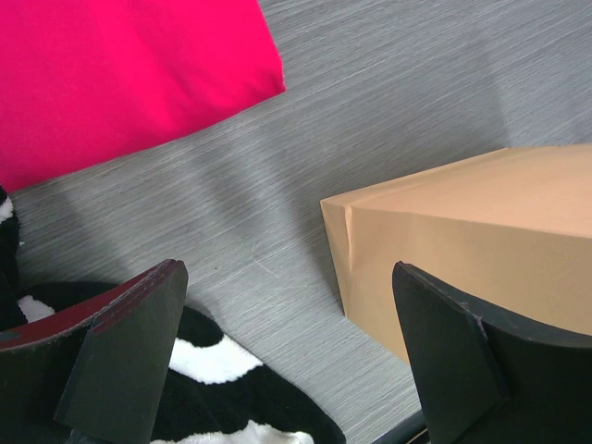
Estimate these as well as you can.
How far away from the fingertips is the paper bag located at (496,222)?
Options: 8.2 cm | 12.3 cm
8.2 cm
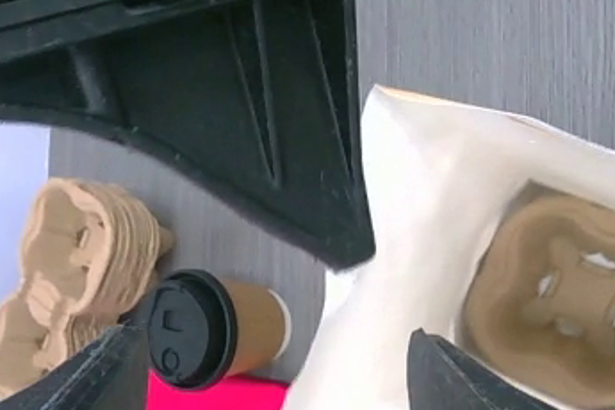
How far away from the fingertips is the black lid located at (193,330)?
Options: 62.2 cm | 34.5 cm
34.5 cm
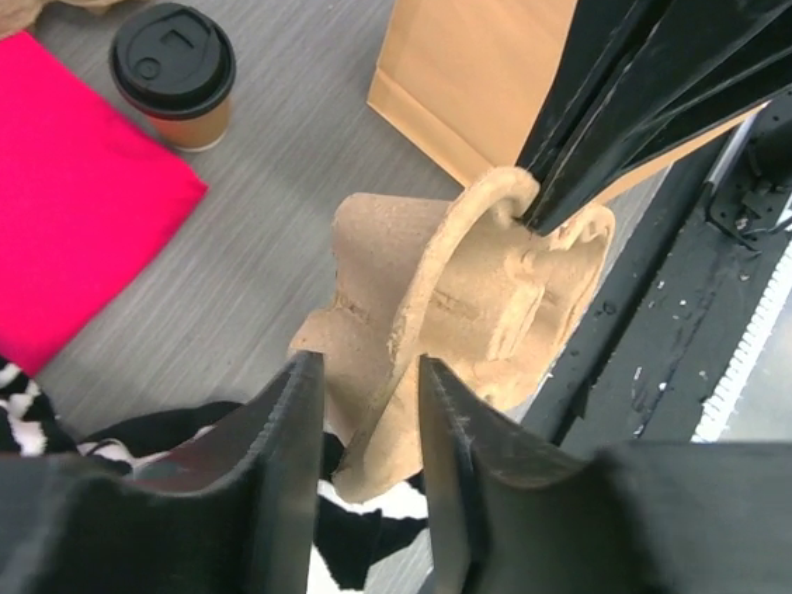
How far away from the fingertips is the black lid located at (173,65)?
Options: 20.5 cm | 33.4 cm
33.4 cm
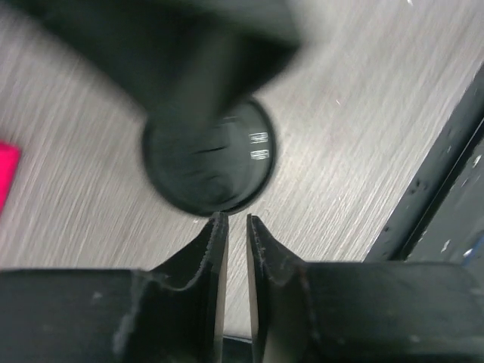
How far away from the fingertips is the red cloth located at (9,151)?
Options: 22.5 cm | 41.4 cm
22.5 cm
